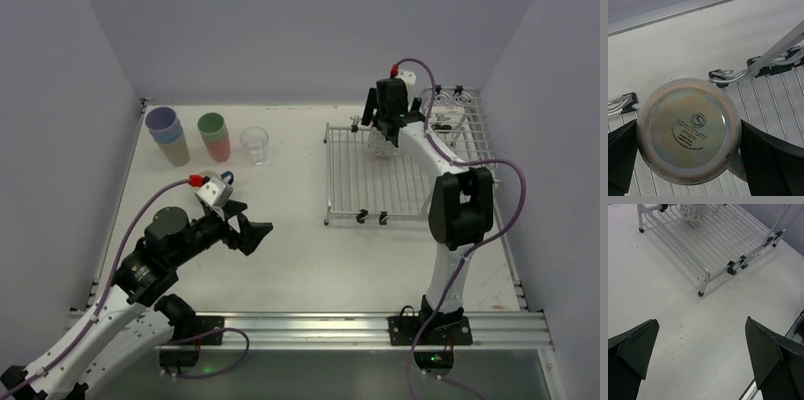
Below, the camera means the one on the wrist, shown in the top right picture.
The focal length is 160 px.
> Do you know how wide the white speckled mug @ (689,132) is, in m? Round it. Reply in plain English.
My estimate is 0.08 m.
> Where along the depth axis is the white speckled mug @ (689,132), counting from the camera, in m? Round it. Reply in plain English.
Its depth is about 0.13 m.
